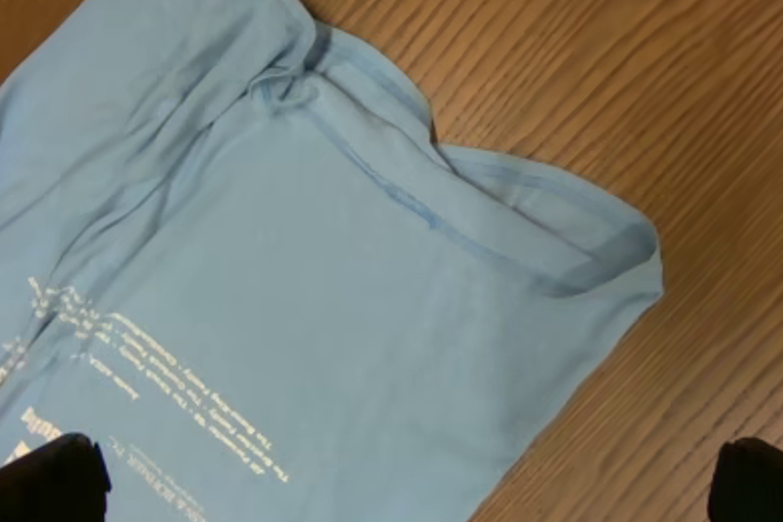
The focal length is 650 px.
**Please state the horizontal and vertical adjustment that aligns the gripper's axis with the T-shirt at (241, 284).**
10.6 cm to the left, then 12.7 cm down

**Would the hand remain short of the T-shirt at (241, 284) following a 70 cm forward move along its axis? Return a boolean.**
false

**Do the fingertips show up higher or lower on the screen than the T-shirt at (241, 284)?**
lower

